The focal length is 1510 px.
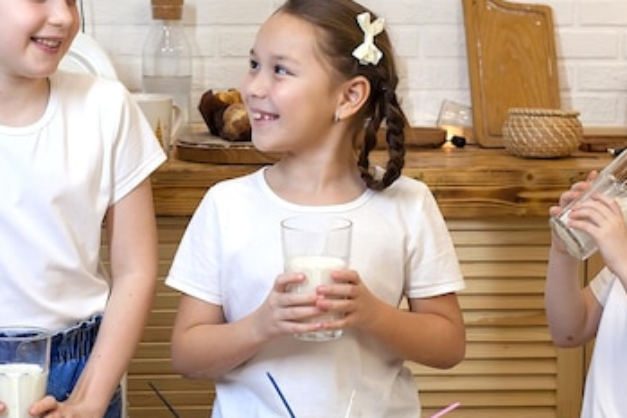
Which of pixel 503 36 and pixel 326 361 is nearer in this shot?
pixel 326 361

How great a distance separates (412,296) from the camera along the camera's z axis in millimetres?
2356

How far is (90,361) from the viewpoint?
7.23 ft

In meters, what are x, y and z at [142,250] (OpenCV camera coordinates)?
(-0.26, 0.06, 2.32)

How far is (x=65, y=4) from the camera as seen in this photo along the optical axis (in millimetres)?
2277

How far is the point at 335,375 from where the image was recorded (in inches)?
88.8

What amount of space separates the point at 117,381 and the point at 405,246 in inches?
19.2

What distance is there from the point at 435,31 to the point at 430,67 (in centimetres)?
9

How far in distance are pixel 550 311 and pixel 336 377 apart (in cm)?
40

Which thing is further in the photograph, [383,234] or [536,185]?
[536,185]

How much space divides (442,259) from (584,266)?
3.70ft

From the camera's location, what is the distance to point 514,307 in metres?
3.40

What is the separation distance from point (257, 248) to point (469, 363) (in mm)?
1227

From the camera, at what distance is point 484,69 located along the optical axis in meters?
3.72

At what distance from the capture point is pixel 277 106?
7.49ft

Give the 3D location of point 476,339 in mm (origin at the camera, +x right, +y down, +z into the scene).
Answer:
(369, 296, 3408)

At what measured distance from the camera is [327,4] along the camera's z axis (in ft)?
7.64

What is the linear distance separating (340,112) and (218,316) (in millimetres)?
368

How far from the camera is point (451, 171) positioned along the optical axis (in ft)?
10.8

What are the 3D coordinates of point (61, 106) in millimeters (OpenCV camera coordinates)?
(-387, -158, 2317)

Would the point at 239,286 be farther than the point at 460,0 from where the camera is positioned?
No
